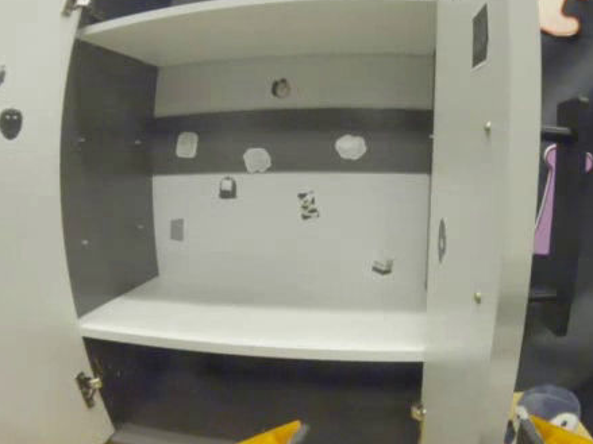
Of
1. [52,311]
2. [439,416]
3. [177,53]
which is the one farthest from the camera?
[177,53]

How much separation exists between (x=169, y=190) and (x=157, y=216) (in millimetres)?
59

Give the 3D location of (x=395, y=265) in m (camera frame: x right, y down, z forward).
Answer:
(0.165, 0.083, 0.713)

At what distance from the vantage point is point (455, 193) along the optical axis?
302 millimetres

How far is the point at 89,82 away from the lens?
552 millimetres

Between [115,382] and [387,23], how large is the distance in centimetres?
71.2

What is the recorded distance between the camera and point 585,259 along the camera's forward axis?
2.778 ft

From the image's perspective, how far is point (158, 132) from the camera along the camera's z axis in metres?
0.765

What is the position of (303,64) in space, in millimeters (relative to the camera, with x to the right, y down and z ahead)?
(-2, -305, 698)

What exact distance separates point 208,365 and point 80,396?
34.2 centimetres

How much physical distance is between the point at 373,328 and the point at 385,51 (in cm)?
48.6

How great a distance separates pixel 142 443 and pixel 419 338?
475mm

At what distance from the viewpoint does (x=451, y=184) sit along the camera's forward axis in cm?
31.8

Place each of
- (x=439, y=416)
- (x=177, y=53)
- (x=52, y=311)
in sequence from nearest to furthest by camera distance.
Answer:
(x=439, y=416)
(x=52, y=311)
(x=177, y=53)

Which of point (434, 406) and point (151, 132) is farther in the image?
point (151, 132)

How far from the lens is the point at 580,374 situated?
882 mm

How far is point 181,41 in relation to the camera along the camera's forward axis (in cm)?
59.1

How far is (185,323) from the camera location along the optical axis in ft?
1.860

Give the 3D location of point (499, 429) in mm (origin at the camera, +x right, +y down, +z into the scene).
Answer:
(107, 132, 194)

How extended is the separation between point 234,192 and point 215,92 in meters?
0.206

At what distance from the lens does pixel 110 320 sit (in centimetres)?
56.5

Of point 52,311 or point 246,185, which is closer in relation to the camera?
point 52,311

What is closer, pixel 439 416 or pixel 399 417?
pixel 439 416
